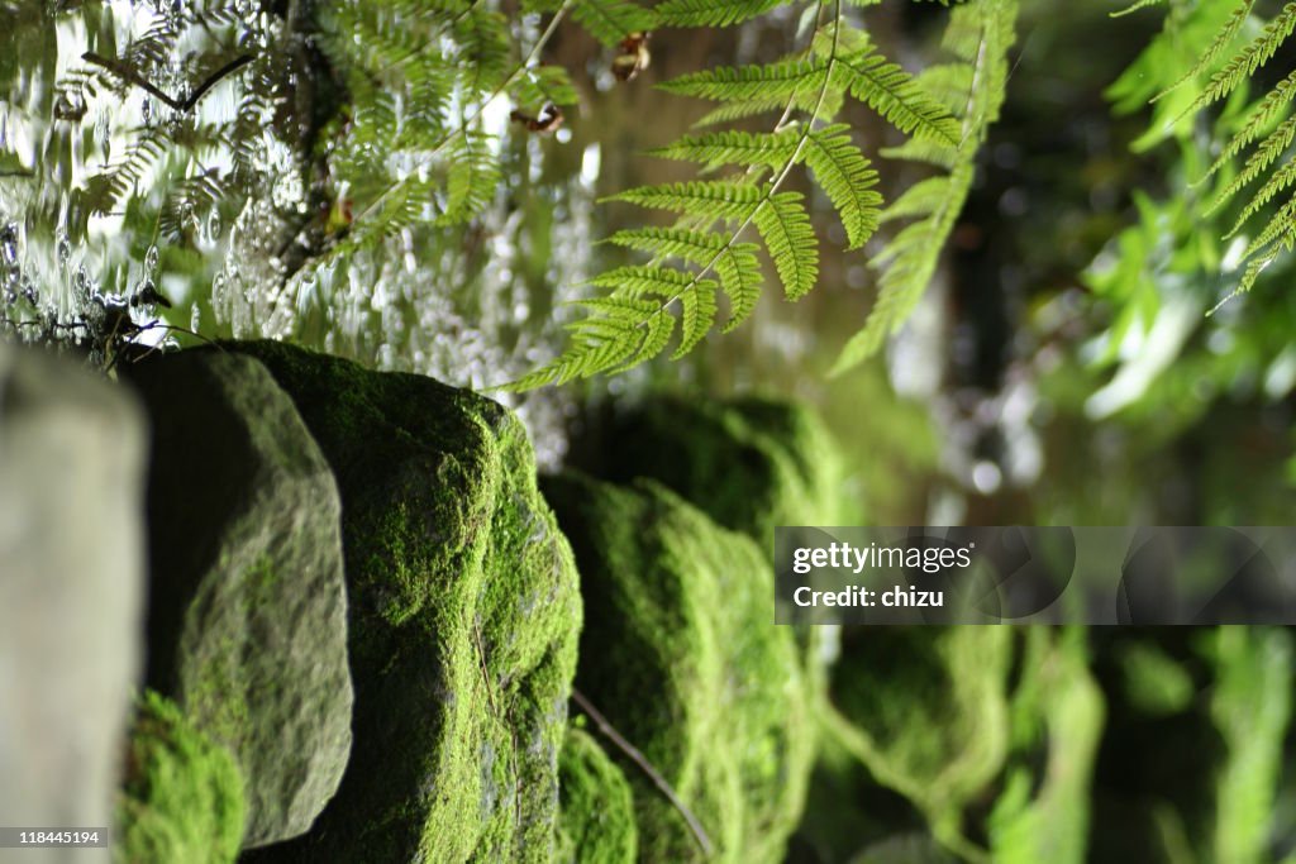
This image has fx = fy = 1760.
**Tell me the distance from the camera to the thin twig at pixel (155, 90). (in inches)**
47.2in

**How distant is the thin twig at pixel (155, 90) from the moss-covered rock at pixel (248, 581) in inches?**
15.1in

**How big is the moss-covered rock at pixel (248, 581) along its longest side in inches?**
11.3in

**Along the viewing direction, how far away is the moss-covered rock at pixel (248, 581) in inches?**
39.9in

